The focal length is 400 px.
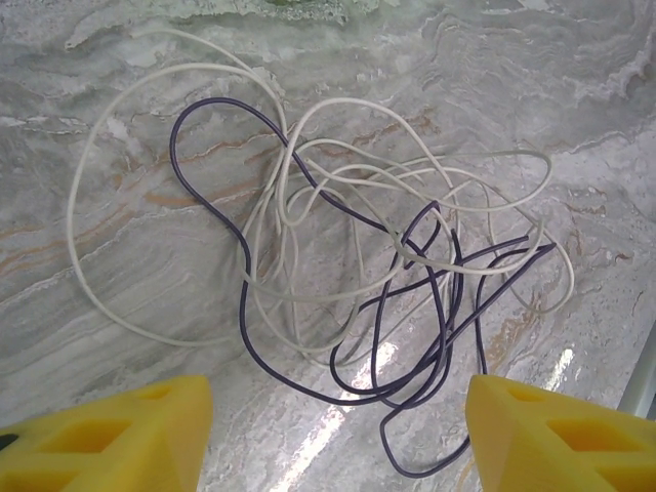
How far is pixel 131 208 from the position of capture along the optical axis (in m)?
0.141

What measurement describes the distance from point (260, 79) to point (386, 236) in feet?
0.283

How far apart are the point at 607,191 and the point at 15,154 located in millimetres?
301

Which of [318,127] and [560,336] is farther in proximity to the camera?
[560,336]

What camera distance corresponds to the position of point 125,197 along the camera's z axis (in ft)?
0.463

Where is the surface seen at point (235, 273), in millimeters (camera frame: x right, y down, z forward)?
(-37, 10, 152)

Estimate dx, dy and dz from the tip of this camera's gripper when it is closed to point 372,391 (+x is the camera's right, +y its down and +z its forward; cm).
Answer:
(1.5, 2.3, 6.8)

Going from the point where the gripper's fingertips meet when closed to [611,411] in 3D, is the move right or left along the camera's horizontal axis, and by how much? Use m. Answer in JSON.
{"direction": "right", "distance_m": 0.049}

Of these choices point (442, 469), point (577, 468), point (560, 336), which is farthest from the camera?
point (560, 336)

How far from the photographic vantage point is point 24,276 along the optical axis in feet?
0.412

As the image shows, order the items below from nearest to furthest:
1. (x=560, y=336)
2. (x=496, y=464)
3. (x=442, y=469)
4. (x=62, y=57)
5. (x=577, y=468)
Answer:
(x=577, y=468), (x=496, y=464), (x=62, y=57), (x=442, y=469), (x=560, y=336)

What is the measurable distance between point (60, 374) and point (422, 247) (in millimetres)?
147

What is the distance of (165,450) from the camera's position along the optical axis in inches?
2.81

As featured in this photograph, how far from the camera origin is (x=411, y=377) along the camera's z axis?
15.8 cm

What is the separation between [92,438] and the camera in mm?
72

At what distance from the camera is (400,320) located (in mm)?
176

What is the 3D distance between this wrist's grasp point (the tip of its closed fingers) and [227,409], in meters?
0.067

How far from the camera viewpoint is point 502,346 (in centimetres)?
19.6

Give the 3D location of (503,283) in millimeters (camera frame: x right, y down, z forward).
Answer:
(87, 19, 203)

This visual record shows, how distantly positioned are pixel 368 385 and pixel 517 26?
229mm

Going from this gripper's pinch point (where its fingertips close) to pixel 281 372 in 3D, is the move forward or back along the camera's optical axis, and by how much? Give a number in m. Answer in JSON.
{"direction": "forward", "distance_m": 0.059}

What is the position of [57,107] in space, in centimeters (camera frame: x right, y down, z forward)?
(-9.5, -4.8, 13.7)

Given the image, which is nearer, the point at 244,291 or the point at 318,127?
the point at 244,291

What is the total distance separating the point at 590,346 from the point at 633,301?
2.00 inches

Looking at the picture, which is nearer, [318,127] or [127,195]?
[127,195]

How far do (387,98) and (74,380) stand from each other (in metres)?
0.172

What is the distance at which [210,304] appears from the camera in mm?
146
